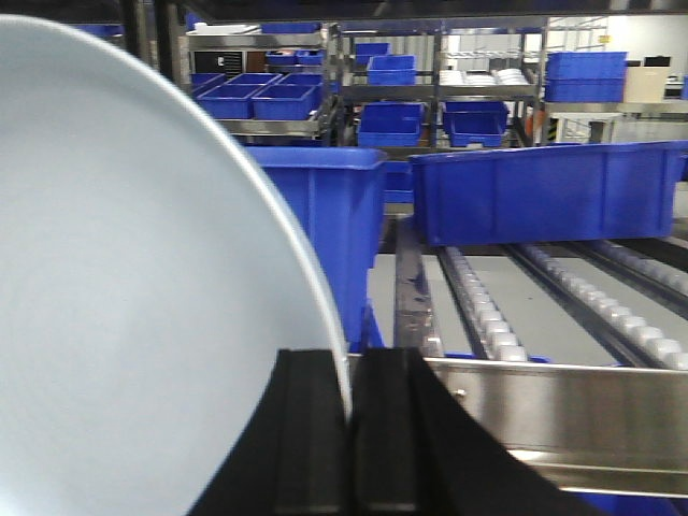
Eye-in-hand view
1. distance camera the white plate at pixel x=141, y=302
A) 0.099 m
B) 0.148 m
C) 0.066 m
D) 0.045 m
B
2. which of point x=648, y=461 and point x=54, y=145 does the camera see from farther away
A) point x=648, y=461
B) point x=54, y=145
A
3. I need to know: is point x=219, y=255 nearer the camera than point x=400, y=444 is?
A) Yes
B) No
B
